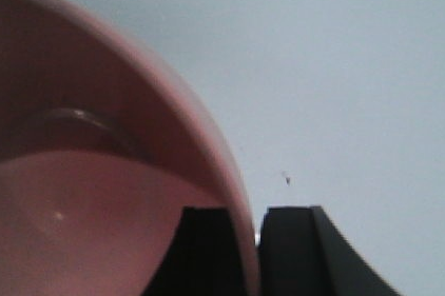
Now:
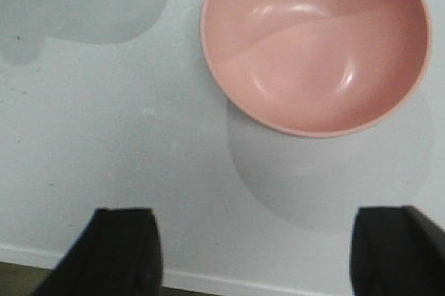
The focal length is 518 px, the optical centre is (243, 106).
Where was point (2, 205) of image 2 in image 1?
out of view
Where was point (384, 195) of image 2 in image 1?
out of view
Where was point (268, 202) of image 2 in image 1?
out of view
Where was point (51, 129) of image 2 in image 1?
out of view
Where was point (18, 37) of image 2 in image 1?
out of view
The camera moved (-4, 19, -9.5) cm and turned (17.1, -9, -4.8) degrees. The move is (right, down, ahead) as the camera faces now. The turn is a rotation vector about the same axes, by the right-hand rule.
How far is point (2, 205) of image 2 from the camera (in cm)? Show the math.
Same point in image 1: out of view, so can't triangulate
Depth ≈ 32.7 cm
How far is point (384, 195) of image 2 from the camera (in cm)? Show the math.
Same point in image 1: out of view, so can't triangulate
Depth ≈ 33.3 cm
